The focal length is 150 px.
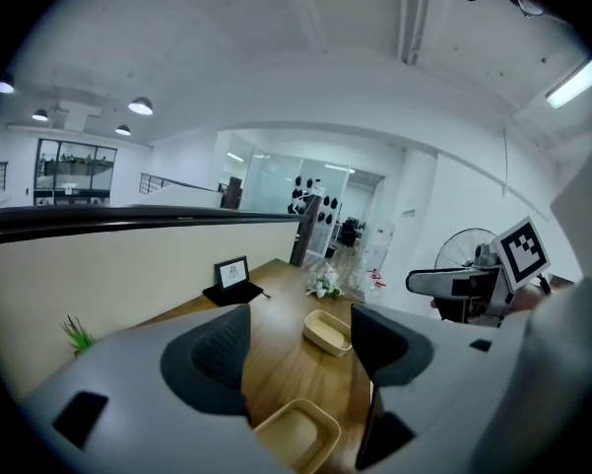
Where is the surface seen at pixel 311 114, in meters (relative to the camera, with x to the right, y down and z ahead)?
(0.183, -1.498, 1.500)

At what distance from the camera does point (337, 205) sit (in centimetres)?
338.2

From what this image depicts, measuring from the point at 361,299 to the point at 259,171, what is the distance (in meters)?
4.16

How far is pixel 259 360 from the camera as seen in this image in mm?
313

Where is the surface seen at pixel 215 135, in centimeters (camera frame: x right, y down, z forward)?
(-167.9, -207.3, 248.7)

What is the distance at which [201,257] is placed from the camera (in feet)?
1.45

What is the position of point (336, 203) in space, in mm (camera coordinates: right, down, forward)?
(953, -793, 3385)

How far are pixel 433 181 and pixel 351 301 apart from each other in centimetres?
159.2

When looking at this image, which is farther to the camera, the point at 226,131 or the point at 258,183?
the point at 258,183

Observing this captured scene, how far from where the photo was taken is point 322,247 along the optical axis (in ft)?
11.88

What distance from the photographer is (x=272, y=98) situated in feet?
5.42

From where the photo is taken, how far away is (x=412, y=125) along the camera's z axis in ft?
3.61

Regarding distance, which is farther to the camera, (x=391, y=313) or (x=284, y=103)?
(x=284, y=103)

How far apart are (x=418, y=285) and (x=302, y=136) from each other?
4.07 meters

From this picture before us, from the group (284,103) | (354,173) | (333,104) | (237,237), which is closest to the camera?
(237,237)

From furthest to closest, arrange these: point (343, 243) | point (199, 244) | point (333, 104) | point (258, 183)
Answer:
point (343, 243) > point (258, 183) > point (333, 104) > point (199, 244)

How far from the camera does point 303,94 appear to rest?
4.882 ft

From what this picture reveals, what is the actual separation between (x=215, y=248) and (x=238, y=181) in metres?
2.06

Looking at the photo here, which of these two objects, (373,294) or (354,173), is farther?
(354,173)

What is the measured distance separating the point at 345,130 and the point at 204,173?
2.76 meters

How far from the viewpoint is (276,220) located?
0.85 m

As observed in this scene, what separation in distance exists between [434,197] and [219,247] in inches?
75.97

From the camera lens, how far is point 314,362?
0.34 metres
